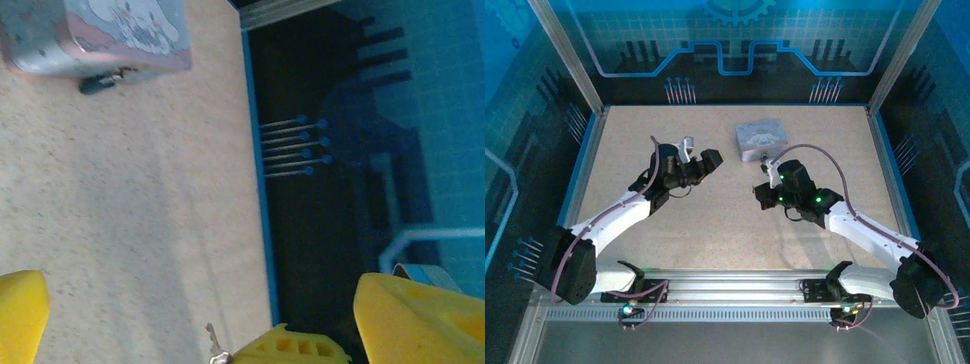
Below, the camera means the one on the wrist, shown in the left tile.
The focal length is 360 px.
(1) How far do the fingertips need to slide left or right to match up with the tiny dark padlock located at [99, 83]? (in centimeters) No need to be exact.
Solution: left by 10 cm
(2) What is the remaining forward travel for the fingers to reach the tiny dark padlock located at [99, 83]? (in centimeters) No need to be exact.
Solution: 26 cm
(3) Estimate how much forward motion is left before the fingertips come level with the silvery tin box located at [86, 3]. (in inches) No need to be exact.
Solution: 8 in
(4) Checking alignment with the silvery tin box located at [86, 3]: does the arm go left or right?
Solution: left
